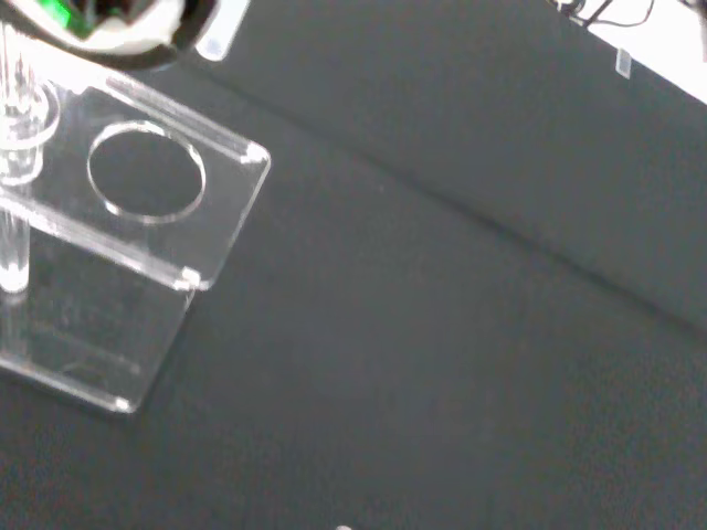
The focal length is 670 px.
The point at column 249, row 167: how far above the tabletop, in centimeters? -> Approx. 18.7 cm.
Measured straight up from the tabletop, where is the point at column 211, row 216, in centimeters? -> Approx. 18.6 cm.
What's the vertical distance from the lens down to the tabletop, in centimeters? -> Approx. 43.0 cm.
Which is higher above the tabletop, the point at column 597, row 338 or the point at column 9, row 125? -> The point at column 9, row 125.
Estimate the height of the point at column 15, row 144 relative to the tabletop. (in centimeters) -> Approx. 18.4 cm.
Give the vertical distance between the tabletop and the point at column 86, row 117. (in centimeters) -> Approx. 18.6 cm.
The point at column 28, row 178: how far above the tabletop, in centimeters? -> Approx. 18.0 cm.
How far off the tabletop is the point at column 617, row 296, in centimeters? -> Approx. 0.0 cm.
